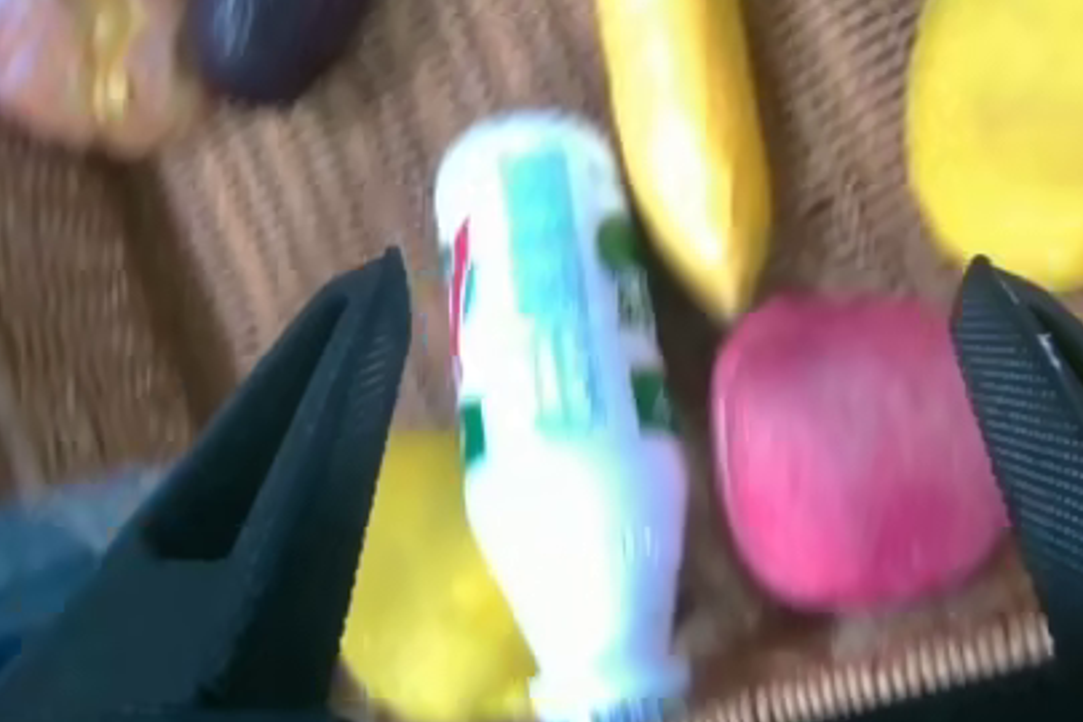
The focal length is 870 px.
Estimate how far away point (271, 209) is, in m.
0.294
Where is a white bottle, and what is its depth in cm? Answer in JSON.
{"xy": [565, 402], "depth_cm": 18.7}
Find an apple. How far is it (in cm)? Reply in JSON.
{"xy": [851, 445], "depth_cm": 17.1}
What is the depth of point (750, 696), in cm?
18.6
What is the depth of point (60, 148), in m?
0.295
